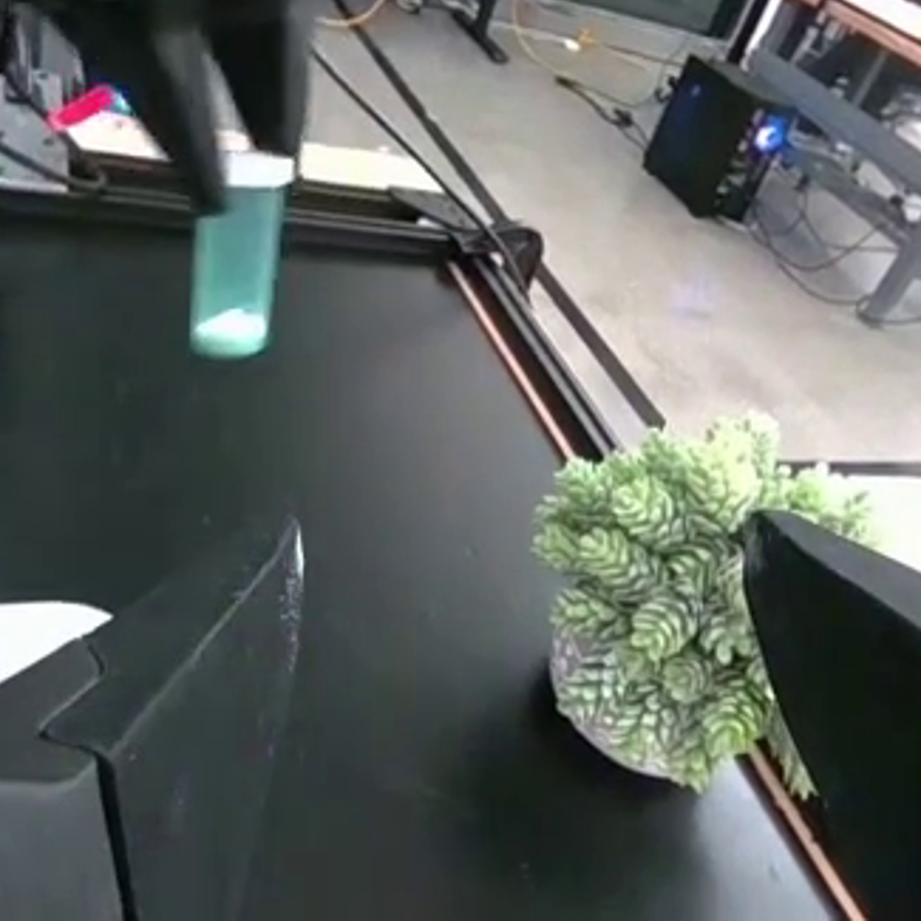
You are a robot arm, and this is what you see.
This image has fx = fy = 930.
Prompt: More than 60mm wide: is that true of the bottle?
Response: No.

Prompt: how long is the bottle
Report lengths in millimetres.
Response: 65mm.

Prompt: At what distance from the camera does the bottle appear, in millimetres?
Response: 280mm.

